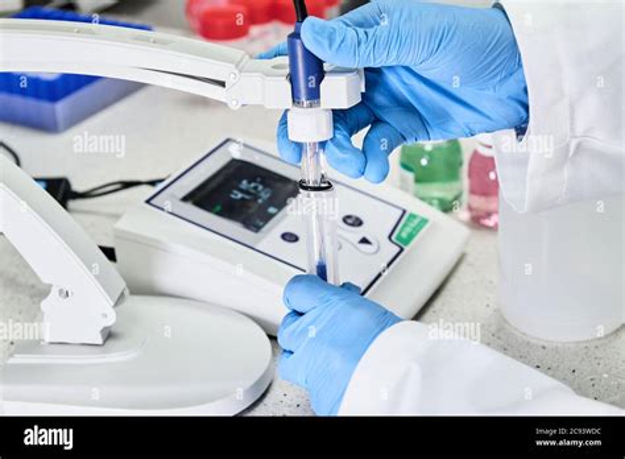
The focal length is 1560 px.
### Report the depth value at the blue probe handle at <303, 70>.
83.4 cm.

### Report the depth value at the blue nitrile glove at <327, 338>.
89.0 cm.

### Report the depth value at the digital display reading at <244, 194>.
105.1 cm.

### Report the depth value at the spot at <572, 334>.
98.7 cm.

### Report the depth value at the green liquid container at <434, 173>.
115.5 cm.

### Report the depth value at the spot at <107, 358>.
94.8 cm.

